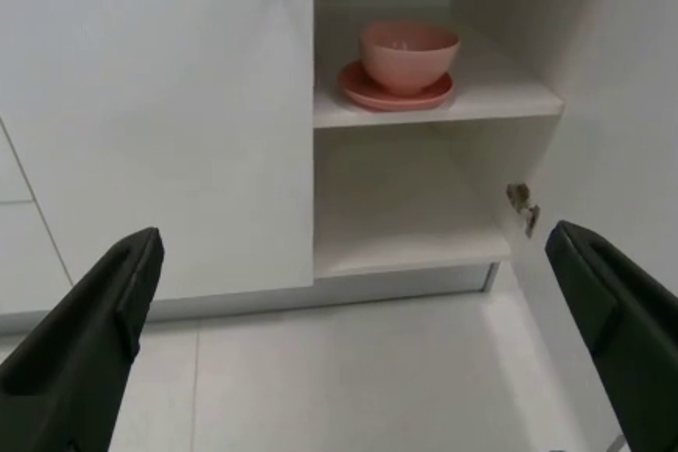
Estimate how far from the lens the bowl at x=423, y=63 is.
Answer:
About 66.7 centimeters.
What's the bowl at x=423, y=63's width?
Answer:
About 12.0 centimeters.
